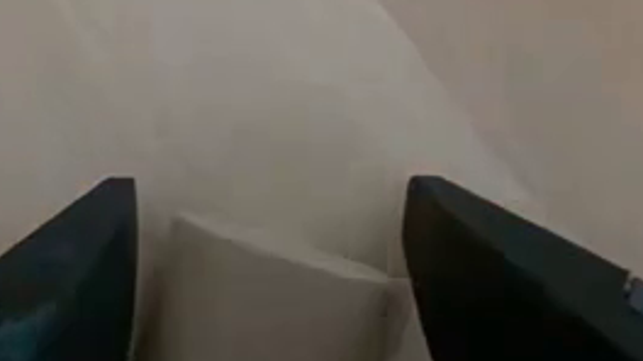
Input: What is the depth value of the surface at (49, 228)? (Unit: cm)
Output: 8.6cm
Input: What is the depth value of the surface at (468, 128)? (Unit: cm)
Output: 12.1cm
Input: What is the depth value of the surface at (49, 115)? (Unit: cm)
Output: 11.7cm
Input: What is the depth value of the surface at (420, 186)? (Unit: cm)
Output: 10.7cm
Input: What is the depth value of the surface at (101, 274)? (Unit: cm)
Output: 8.1cm
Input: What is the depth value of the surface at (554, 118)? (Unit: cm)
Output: 12.2cm
